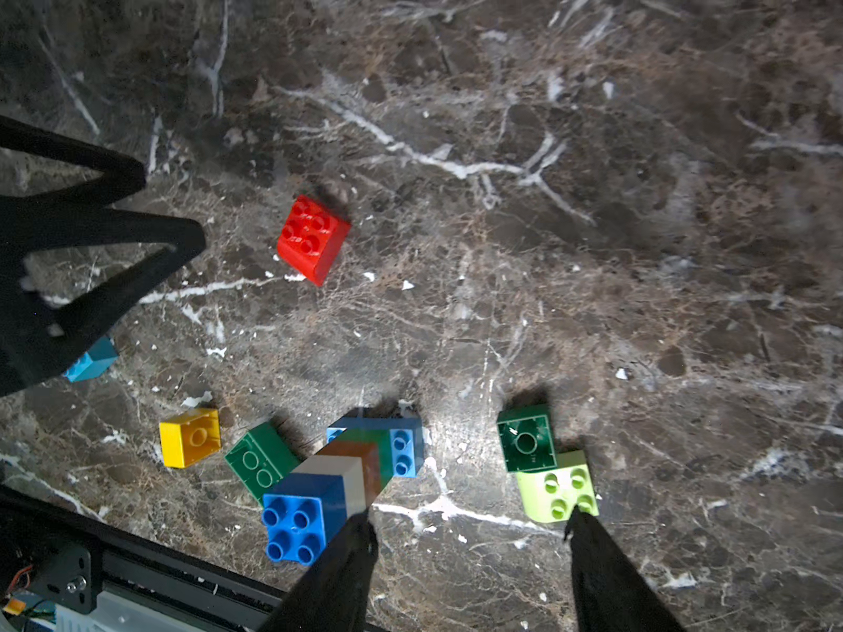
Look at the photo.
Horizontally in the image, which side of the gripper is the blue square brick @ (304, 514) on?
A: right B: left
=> B: left
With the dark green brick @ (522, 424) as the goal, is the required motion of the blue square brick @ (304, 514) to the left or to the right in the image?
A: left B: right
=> B: right
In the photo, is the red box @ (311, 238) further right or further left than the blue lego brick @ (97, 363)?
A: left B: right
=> B: right
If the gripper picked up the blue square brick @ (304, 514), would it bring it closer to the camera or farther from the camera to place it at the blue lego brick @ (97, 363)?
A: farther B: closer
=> A: farther
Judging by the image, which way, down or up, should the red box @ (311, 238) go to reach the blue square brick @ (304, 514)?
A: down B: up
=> A: down
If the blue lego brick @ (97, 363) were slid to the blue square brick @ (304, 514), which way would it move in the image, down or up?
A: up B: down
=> B: down
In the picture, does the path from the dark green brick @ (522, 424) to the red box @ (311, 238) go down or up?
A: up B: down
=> A: up
